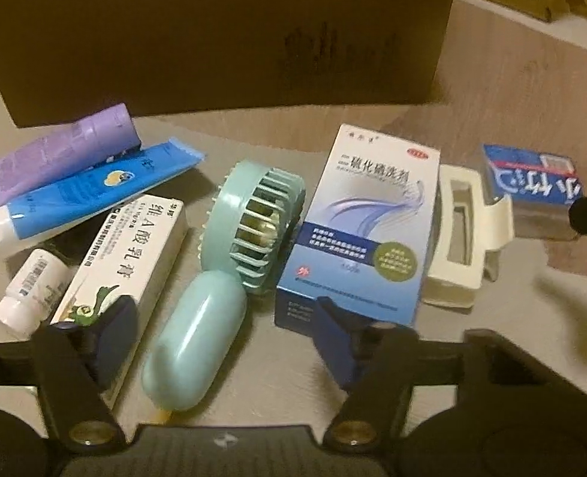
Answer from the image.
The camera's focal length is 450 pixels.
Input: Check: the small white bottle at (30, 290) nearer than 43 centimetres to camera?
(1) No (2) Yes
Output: 2
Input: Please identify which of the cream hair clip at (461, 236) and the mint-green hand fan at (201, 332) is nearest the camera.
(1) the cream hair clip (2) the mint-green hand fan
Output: 2
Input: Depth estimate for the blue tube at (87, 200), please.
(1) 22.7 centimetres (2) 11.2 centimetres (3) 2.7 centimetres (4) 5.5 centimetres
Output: 1
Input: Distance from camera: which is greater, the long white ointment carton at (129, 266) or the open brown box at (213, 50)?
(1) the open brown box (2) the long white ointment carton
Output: 1
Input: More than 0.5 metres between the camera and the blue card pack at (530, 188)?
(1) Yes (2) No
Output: 2
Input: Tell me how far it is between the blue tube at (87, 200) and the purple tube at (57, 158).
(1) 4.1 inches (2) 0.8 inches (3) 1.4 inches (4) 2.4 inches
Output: 3
